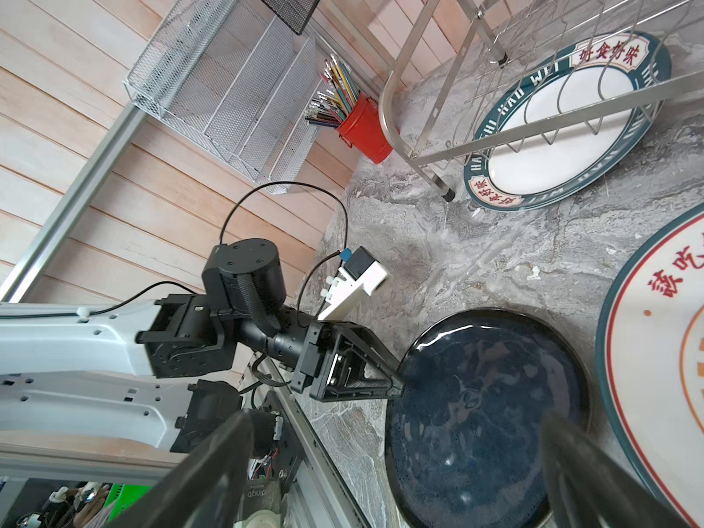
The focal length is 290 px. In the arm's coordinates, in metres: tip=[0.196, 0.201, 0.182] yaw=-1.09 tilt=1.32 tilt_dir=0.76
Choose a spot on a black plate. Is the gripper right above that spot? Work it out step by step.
Black plate: pixel (489, 367)
Where the gripper would land: (592, 480)
Error right in the image ≈ -0.044 m
Error up in the image ≈ 0.076 m
Image right, in the arm's axes = (cos(yaw), sin(yaw)) = (cos(-1.09), sin(-1.09)) = (0.462, -0.887)
Image up, in the arm's axes = (-sin(yaw), cos(yaw)) = (0.887, 0.462)
Move = error right * image right + error up * image up = -0.044 * (0.462, -0.887) + 0.076 * (0.887, 0.462) = (0.047, 0.074) m
New position = tip + move = (0.196, 0.201) + (0.047, 0.074) = (0.243, 0.275) m
Distance to move = sqrt(0.047^2 + 0.074^2) = 0.088 m
Lined up (within 0.02 m)? 0.088 >= 0.02, so no
